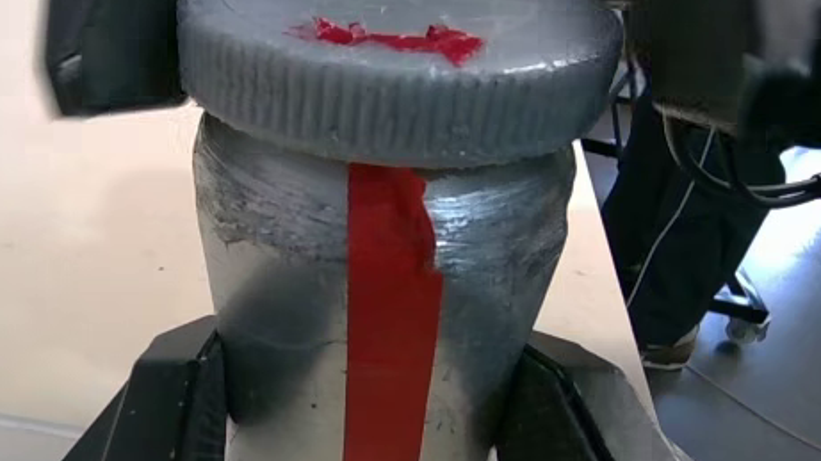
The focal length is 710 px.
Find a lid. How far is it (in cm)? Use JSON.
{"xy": [399, 47], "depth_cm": 6.2}
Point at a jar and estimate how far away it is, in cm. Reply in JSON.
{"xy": [373, 403], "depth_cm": 7.6}
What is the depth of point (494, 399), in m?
0.083
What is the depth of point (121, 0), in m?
0.067
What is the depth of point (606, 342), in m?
0.288
